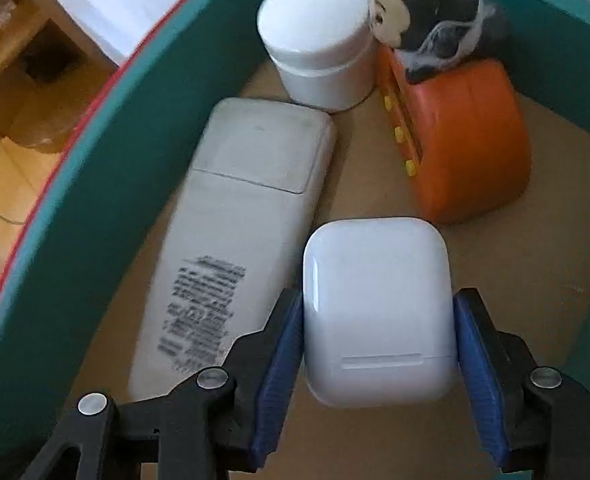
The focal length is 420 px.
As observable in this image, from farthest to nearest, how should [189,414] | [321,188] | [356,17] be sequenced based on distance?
[321,188] > [356,17] > [189,414]

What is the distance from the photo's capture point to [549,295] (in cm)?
13.0

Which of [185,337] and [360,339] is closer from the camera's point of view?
[360,339]

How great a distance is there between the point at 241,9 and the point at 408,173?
0.331 ft

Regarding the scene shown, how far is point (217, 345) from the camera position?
0.504ft

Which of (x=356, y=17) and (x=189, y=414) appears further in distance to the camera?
(x=356, y=17)

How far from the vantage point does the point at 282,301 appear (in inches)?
4.52

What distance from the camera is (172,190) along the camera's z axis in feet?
0.603

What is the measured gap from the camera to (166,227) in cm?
18.3

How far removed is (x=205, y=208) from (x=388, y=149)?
79 millimetres

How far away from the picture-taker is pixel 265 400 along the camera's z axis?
8.0 cm

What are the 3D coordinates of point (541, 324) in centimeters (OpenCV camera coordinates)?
(8.8, 3.3, 13.0)

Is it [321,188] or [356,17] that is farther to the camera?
[321,188]

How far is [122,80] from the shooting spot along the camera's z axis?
0.144 metres

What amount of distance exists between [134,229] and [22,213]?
1.728 meters

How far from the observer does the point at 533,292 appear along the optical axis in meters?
0.132

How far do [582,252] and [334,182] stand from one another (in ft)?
0.337

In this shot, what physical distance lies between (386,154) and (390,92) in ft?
0.086

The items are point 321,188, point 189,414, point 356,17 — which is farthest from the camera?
point 321,188

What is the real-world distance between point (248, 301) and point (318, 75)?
0.089m

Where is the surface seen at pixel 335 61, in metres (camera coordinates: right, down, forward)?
(0.013, -0.066, 0.142)

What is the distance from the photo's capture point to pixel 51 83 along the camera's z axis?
56.48 inches

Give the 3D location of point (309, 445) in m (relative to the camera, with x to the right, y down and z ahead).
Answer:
(0.002, 0.077, 0.143)
